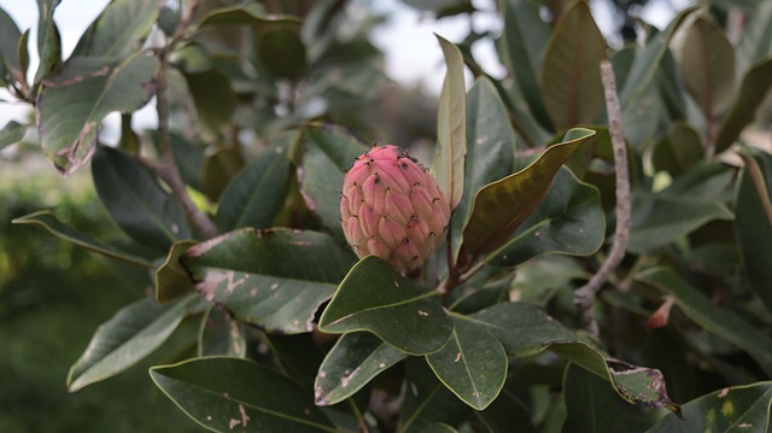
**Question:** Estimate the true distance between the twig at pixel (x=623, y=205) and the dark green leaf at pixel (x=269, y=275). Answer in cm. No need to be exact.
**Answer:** 20 centimeters.

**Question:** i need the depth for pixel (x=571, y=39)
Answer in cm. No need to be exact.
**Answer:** 72 centimeters.

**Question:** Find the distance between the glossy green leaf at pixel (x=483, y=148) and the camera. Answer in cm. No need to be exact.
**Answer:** 63 centimeters.

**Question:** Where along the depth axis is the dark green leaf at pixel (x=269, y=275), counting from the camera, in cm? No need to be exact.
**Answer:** 59 centimeters.

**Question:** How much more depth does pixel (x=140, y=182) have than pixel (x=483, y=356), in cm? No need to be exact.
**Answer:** 16 centimeters.

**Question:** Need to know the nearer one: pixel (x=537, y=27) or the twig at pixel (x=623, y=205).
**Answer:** The twig at pixel (x=623, y=205).

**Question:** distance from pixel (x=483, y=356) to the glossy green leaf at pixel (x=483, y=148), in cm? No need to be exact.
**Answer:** 13 centimeters.

